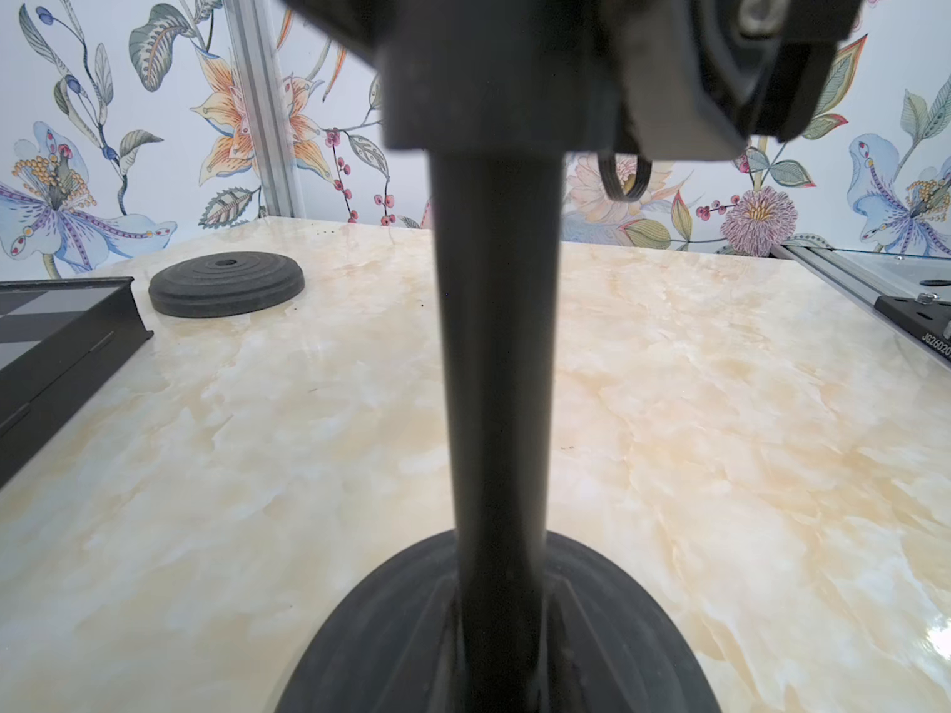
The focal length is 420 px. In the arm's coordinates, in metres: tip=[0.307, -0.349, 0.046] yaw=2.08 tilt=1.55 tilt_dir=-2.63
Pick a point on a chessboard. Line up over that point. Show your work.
Chessboard: at (17, 350)
Going straight down, the gripper lands at: (501, 711)
Offset right in the picture ≈ -0.221 m
Offset up in the picture ≈ 0.111 m
Picture right, in the arm's axes = (cos(yaw), sin(yaw)) = (cos(2.08), sin(2.08)) = (-0.487, 0.873)
Picture up, in the arm's axes = (-sin(yaw), cos(yaw)) = (-0.873, -0.487)
Move = offset right · picture right + offset up · picture up = -0.221 · (-0.487, 0.873) + 0.111 · (-0.873, -0.487) = (0.011, -0.247) m
Target = tip + move = (0.307, -0.349) + (0.011, -0.247) = (0.318, -0.596) m
Distance to move = √(0.011² + (-0.247)²) = 0.247 m
Already lined up (within 0.02 m)? 0.247 ≥ 0.02, so no
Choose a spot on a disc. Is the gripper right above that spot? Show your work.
Disc: at (216, 285)
Going straight down, the gripper lands at: (501, 711)
Offset right in the picture ≈ -0.220 m
Offset up in the picture ≈ 0.252 m
Picture right, in the arm's axes = (cos(yaw), sin(yaw)) = (cos(2.08), sin(2.08)) = (-0.487, 0.873)
Picture up, in the arm's axes = (-sin(yaw), cos(yaw)) = (-0.873, -0.487)
Move = offset right · picture right + offset up · picture up = -0.220 · (-0.487, 0.873) + 0.252 · (-0.873, -0.487) = (-0.113, -0.315) m
Target = tip + move = (0.307, -0.349) + (-0.113, -0.315) = (0.194, -0.664) m
Distance to move = √((-0.113)² + (-0.315)²) = 0.335 m
Lined up (within 0.02 m)? 0.335 ≥ 0.02, so no
